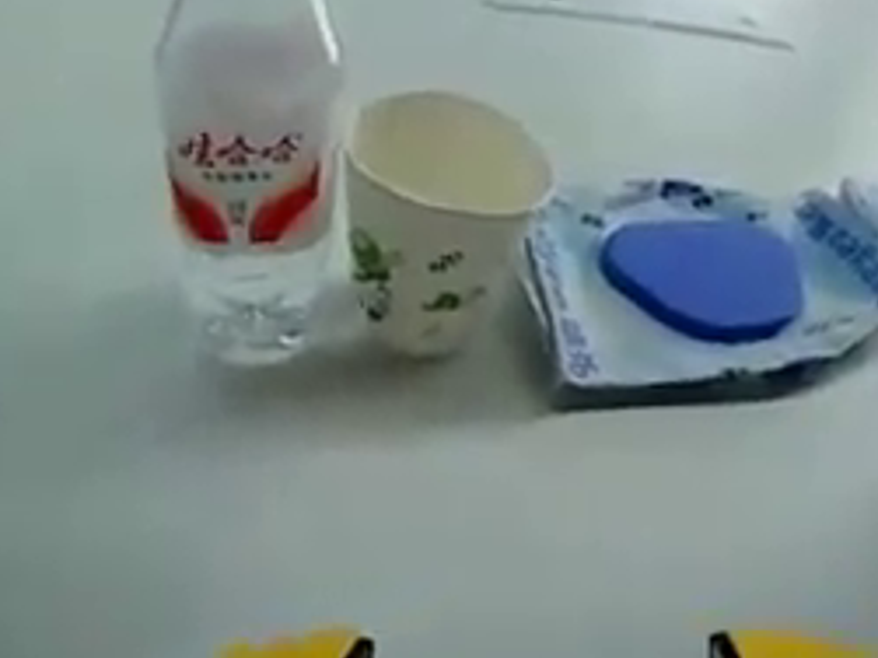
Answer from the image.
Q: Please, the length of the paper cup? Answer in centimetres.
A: 9.6
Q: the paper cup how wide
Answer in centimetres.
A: 5.8
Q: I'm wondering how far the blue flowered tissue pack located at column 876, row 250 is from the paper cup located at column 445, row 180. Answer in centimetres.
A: 23.6
